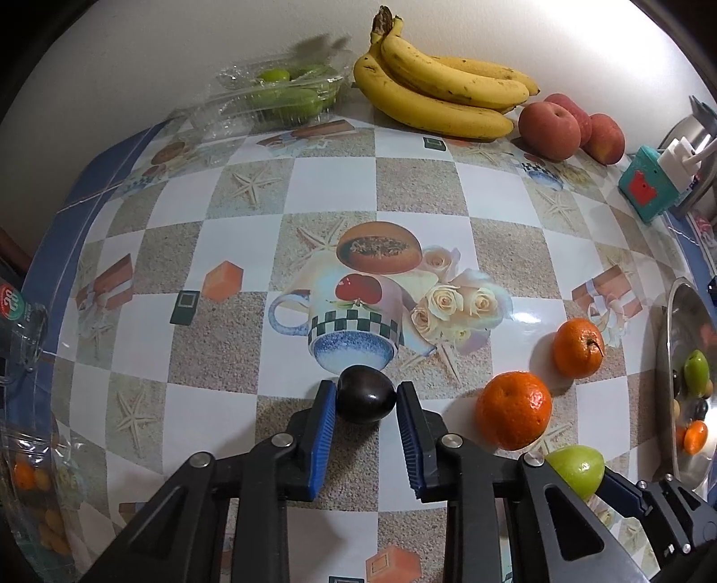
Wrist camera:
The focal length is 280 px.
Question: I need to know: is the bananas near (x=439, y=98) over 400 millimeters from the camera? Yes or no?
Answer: no

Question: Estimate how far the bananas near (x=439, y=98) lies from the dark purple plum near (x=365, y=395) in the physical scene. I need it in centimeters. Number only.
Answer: 26.5

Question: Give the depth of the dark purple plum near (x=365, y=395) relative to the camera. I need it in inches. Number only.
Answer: 4.6

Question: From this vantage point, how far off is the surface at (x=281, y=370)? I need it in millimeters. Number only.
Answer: 145

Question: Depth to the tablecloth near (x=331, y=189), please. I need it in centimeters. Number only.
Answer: 18.8

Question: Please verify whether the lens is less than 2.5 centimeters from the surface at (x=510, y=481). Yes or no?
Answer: no

